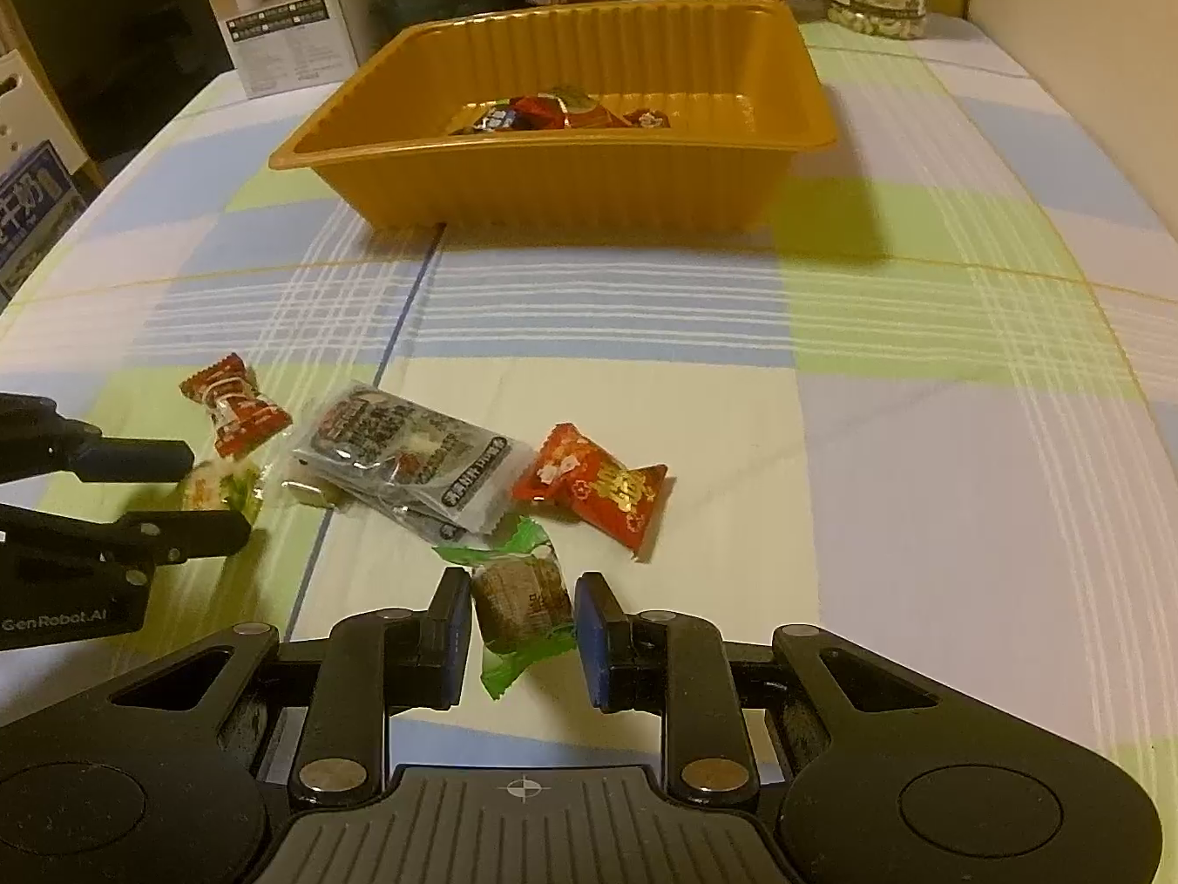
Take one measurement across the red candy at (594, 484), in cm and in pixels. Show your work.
Physical size ~ 4.4 cm
Opposite edges: (536, 458), (657, 514)
Size in pixels = sqrt((657 - 536)**2 + (514 - 458)**2) = 133 px
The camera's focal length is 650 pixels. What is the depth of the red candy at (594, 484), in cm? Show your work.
Distance = focal length * physical size / size in pixels = 650 * 4.4 / 133 = 21.5 cm
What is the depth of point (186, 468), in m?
0.248
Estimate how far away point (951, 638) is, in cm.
16.1
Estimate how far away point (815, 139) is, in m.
0.221
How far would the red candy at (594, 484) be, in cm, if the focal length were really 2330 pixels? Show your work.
Distance = focal length * physical size / size in pixels = 2330 * 4.4 / 133 = 77.1 cm
